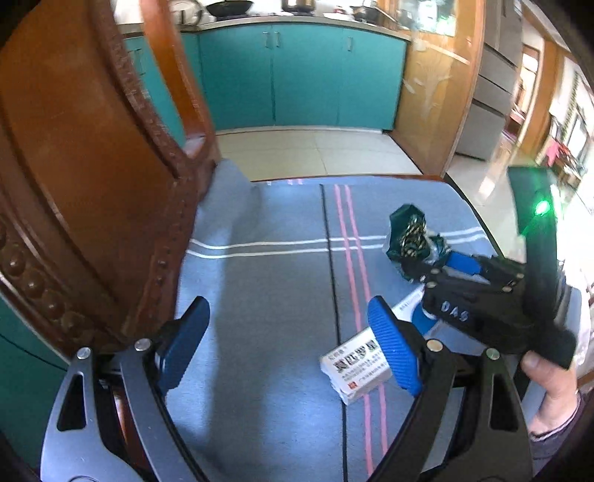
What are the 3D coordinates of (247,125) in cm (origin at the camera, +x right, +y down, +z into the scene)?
(-26.4, -74.2, 135.5)

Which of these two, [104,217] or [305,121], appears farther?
[305,121]

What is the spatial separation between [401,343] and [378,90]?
62.83 inches

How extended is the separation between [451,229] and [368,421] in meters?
0.265

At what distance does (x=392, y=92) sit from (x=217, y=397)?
1.693 meters

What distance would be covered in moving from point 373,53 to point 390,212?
1.353 meters

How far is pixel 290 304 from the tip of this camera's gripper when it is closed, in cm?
8.6

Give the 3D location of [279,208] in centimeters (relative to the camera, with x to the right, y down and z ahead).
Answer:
(-1.0, -3.9, 29.5)

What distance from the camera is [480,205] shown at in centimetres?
97.9

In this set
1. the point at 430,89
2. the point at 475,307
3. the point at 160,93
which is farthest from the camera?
the point at 430,89

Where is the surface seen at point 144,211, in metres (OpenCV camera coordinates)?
(-0.102, -0.019, 0.139)

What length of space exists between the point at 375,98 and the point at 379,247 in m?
1.433

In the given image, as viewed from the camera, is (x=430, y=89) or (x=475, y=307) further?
(x=430, y=89)

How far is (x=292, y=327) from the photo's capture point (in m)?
0.196

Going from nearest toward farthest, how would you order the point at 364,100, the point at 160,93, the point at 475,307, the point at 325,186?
the point at 475,307 → the point at 325,186 → the point at 160,93 → the point at 364,100

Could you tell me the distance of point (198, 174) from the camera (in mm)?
222

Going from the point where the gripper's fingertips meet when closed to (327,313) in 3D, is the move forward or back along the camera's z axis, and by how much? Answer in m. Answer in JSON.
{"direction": "forward", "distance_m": 0.074}

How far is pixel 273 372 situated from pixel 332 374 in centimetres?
5.1

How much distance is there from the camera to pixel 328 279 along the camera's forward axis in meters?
0.229

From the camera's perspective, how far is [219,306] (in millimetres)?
210

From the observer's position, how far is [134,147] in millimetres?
127

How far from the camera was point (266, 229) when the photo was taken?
27.4cm

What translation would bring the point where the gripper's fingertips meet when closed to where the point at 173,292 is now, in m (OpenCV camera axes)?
(-0.084, 0.005, 0.020)

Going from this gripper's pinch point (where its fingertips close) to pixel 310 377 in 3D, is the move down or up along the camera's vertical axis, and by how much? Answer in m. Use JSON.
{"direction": "down", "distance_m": 0.082}

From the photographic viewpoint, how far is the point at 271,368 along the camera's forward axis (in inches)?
6.74

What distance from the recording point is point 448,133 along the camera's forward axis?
0.843 metres

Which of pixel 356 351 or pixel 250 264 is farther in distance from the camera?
pixel 250 264
